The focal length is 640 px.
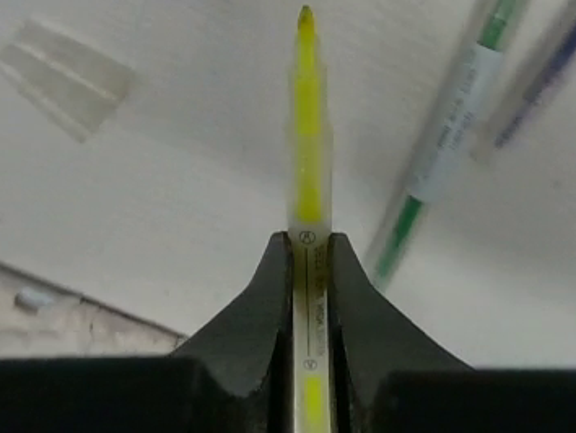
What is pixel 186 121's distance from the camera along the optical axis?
0.188 m

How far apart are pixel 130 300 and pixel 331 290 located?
13.1cm

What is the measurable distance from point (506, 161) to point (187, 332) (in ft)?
0.404

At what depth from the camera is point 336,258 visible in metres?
0.126

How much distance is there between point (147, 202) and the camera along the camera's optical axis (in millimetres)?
204

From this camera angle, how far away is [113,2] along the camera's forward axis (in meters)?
0.171

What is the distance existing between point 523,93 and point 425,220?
0.049 metres

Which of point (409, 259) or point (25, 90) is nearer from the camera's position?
point (25, 90)

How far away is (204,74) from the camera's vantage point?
0.180 m

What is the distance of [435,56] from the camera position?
172mm

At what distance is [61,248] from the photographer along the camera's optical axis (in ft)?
0.708

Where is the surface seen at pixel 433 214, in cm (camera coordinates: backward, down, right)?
(-19.8, -0.1, 4.5)

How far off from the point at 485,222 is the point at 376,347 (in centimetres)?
12.7

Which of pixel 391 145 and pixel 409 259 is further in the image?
pixel 409 259

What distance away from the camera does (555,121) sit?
7.05 inches

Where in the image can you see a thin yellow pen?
[305,101]

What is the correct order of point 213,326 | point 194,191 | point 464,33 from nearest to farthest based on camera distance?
1. point 213,326
2. point 464,33
3. point 194,191

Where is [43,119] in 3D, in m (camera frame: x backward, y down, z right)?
(-0.191, -0.029, -0.072)

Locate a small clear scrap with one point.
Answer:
(65, 59)
